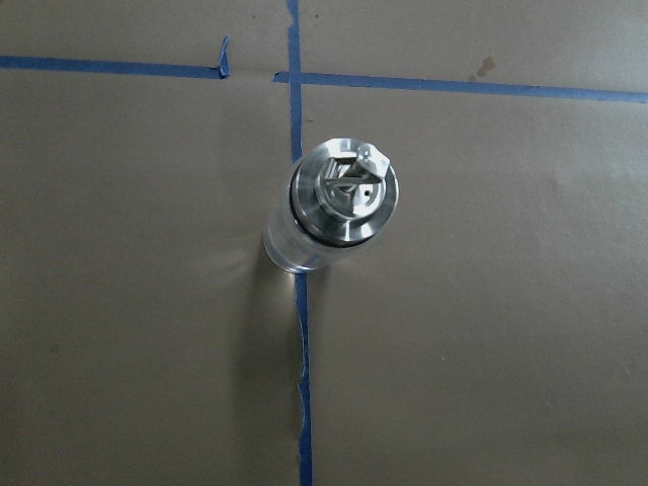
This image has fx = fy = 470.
Input: How far off is the spot at pixel (119,242) from the spot at pixel (455,149)? Answer in inches.
Output: 11.6 in
Input: Where along the depth axis is the spot at pixel (190,446), counting from the camera? Answer in inches.
Output: 13.8 in
Input: How far would I have to move to get from the spot at pixel (278,288) to the spot at pixel (25,296) in a straight line? Answer in inches.
Output: 7.2 in
